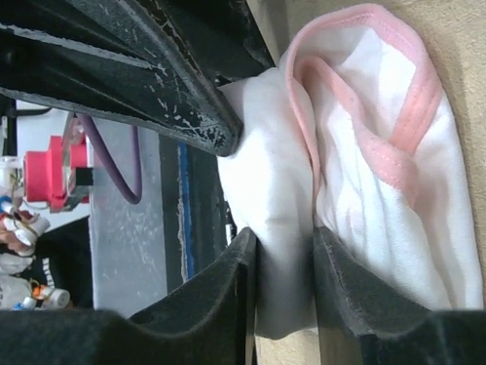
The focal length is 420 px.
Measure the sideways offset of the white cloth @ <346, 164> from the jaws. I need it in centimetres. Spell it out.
right: two centimetres
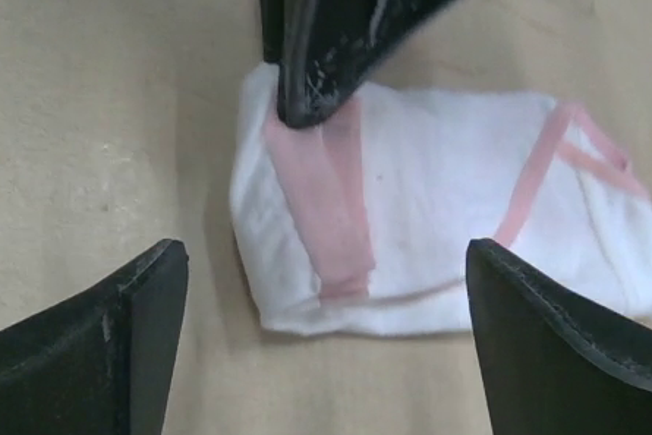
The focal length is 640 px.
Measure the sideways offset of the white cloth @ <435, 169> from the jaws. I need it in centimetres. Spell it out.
right: four centimetres
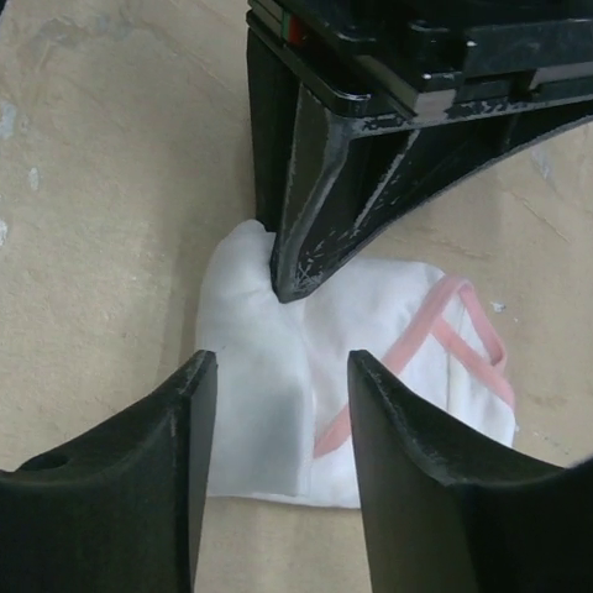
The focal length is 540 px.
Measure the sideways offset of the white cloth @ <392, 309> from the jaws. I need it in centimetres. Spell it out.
right: four centimetres
